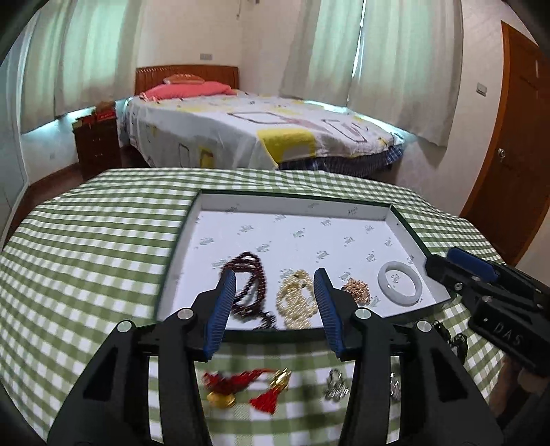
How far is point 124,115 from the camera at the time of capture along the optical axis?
59.30 inches

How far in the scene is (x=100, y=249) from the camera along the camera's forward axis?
21.6cm

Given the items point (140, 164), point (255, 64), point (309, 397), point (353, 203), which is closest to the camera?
point (309, 397)

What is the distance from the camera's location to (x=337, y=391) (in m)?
0.13

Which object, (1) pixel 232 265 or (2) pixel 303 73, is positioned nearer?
(1) pixel 232 265

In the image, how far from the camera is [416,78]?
3.376 feet

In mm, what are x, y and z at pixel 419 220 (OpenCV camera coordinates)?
(315, -2, 387)

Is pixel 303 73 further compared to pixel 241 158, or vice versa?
pixel 303 73

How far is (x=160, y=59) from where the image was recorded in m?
1.56

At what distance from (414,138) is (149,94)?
7.766 ft

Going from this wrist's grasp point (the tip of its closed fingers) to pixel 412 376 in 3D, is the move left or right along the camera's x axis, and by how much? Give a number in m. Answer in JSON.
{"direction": "right", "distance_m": 0.047}

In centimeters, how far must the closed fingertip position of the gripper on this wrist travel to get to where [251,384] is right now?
10.1

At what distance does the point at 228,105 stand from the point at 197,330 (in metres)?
1.10

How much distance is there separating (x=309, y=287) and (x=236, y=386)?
0.13m

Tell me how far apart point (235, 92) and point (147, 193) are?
2155 mm

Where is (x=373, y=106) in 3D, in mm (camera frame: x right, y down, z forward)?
(783, -921, 1389)

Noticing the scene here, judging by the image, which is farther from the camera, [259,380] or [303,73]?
[303,73]

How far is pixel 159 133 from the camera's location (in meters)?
0.90

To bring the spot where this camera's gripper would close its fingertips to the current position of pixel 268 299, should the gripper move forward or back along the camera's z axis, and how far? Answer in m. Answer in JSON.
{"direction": "forward", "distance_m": 0.076}

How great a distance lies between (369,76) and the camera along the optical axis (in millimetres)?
1291

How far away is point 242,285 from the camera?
8.50 inches

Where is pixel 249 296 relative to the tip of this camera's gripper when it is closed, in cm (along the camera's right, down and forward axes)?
(-2.6, 4.2, 7.5)

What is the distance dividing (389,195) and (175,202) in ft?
1.69

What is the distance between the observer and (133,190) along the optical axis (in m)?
0.33

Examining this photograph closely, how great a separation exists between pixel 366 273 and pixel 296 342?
13.5cm

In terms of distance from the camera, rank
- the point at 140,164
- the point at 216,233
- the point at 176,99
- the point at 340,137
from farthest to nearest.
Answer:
the point at 140,164
the point at 176,99
the point at 340,137
the point at 216,233

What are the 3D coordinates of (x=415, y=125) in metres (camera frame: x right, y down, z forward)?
(1.071, -0.735, 1.240)
